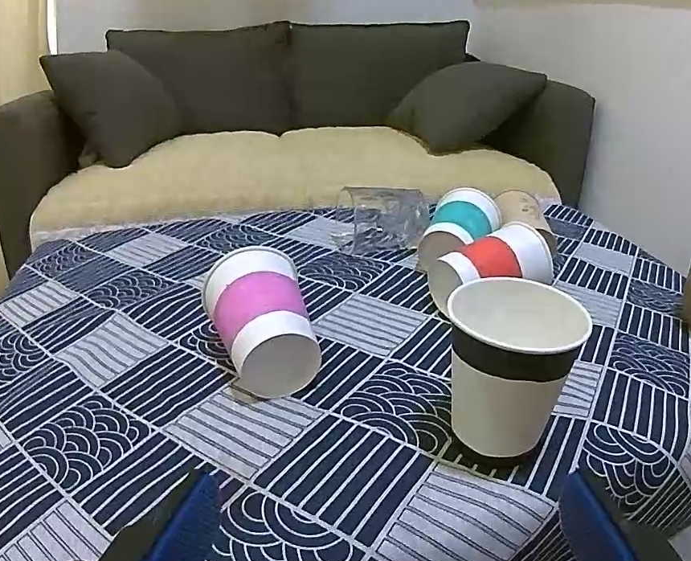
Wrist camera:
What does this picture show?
Several paper cups, most with colored bands, and a clear container sit on a table covered with a navy and white patterned cloth, with a dark sofa behind it.
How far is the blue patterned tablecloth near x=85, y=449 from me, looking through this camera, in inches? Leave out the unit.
10.3
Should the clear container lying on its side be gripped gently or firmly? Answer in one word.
Gently
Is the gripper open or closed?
The gripper is open, with its two fingers wide apart.
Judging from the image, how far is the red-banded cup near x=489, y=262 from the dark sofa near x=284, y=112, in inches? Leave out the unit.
44.4
